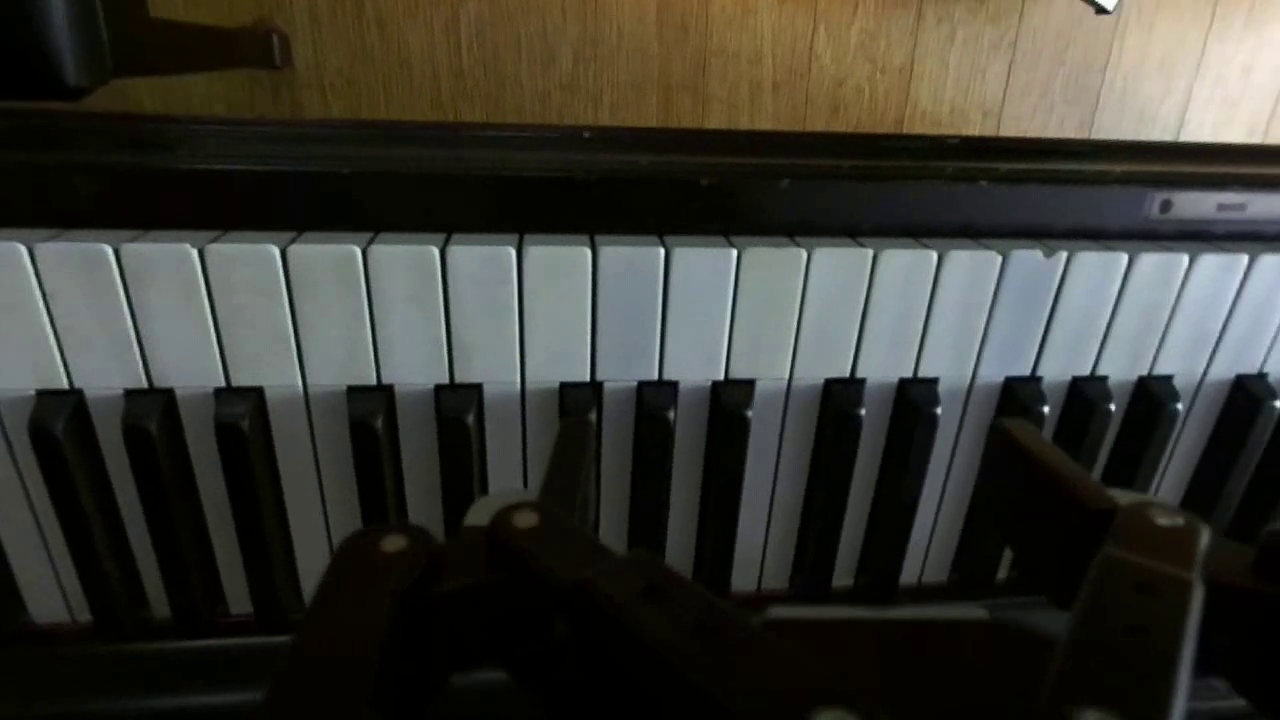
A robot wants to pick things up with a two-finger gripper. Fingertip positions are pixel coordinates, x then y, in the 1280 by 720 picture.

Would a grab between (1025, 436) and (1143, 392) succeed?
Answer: No

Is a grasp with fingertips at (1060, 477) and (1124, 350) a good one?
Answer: Yes

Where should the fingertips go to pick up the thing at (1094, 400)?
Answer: [[1059, 460], [1113, 368]]

